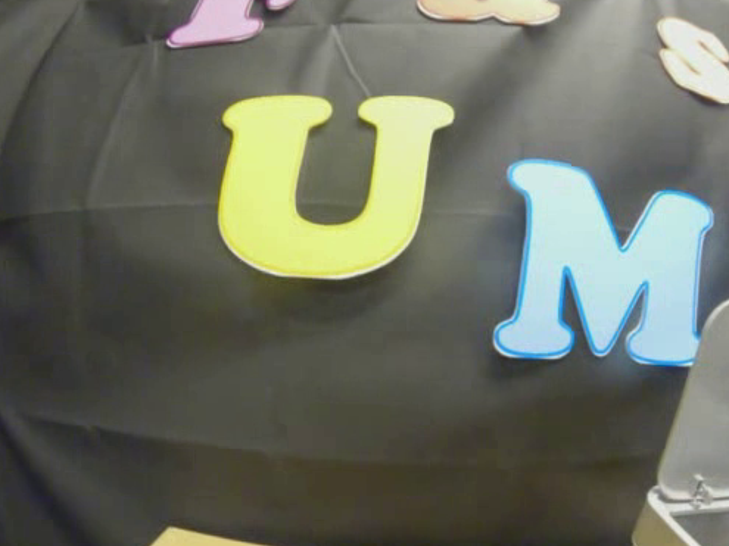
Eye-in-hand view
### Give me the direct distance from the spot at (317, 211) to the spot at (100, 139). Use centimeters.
approximately 45.1 cm

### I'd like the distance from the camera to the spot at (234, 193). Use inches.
approximately 27.6 in

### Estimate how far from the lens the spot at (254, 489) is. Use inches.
approximately 25.9 in

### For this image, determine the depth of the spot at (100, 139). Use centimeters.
approximately 72.9 cm

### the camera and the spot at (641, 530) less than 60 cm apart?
yes

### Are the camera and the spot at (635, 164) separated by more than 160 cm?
no

